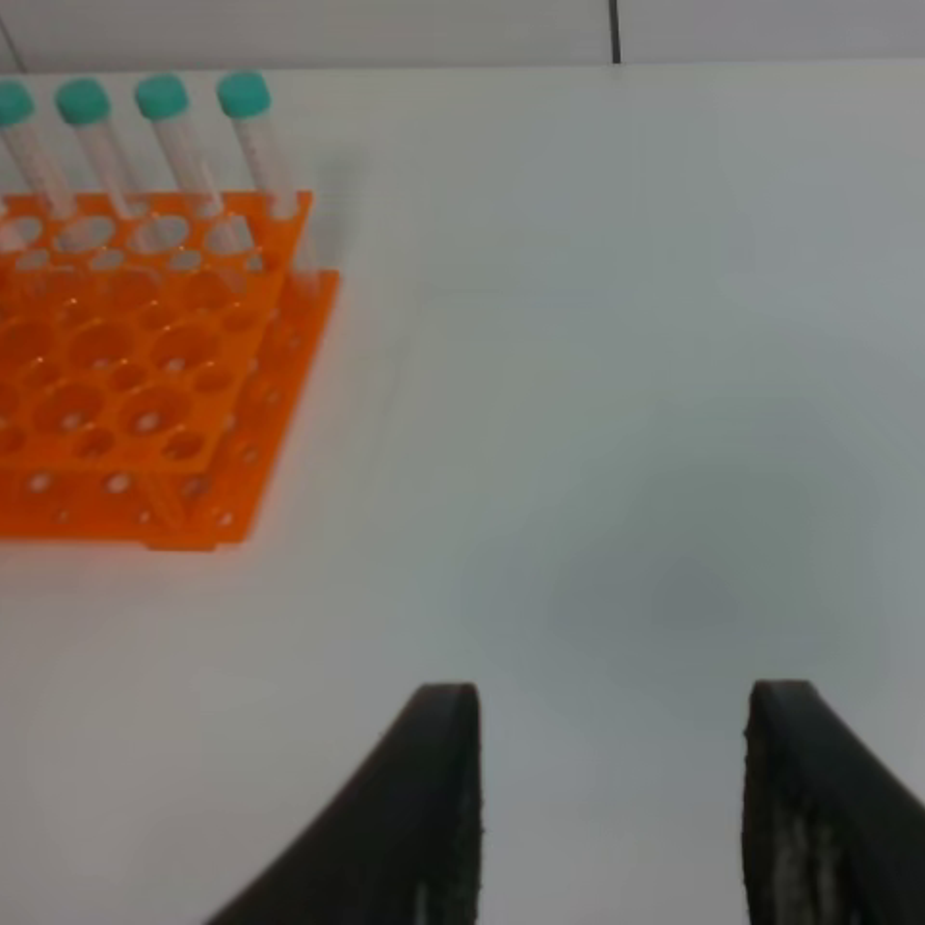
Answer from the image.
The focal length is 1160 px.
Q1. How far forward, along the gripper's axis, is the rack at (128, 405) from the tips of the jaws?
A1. 12.7 inches

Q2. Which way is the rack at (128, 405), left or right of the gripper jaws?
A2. left

